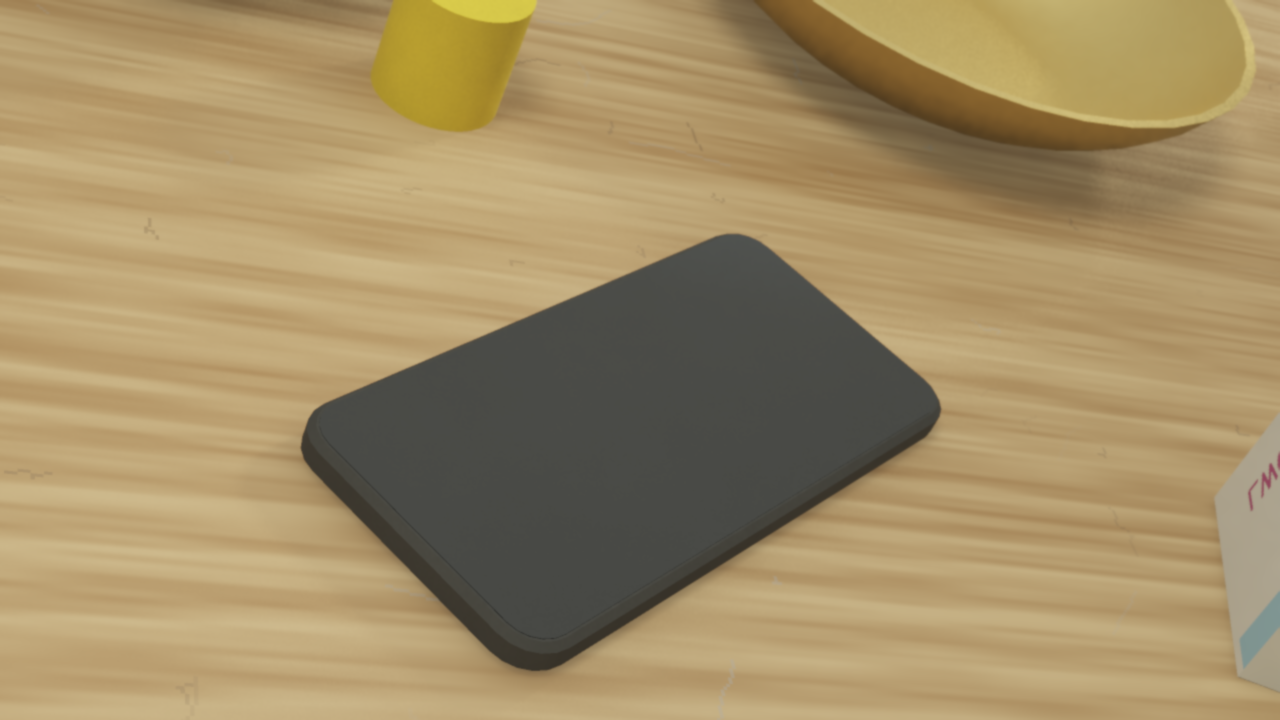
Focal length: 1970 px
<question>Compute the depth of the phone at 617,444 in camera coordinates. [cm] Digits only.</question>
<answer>40</answer>
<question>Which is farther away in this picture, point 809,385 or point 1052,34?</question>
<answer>point 1052,34</answer>
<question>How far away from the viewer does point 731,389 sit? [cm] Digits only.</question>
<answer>42</answer>
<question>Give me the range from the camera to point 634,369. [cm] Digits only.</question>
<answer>42</answer>
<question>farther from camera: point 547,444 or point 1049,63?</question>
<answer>point 1049,63</answer>
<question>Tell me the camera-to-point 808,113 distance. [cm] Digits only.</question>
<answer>54</answer>
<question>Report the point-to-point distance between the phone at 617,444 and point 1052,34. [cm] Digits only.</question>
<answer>28</answer>
